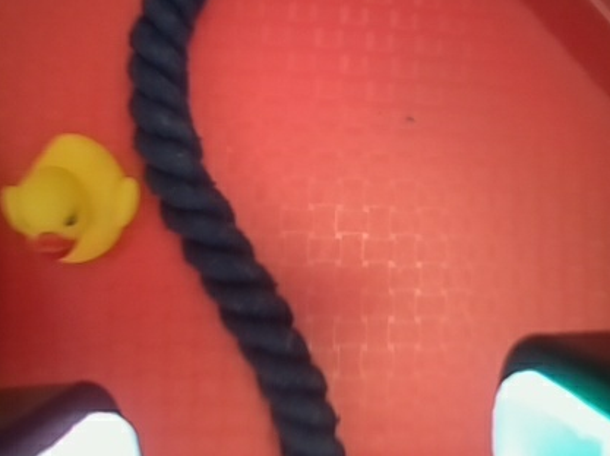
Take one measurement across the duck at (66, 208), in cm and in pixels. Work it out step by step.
Actual size ≈ 3.0 cm
Opposite edges: (31, 244), (115, 160)
Size in the image = √((115 − 31)² + (244 − 160)²) = 119 px
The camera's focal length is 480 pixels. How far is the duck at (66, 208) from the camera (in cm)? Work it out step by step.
Depth = focal length × actual size / size in the image = 480 × 3.0 / 119 = 12.1 cm
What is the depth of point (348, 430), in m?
0.142
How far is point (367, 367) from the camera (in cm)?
14.3
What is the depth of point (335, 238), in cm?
14.3
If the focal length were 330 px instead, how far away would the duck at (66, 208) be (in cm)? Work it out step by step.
Depth = focal length × actual size / size in the image = 330 × 3.0 / 119 = 8.3 cm
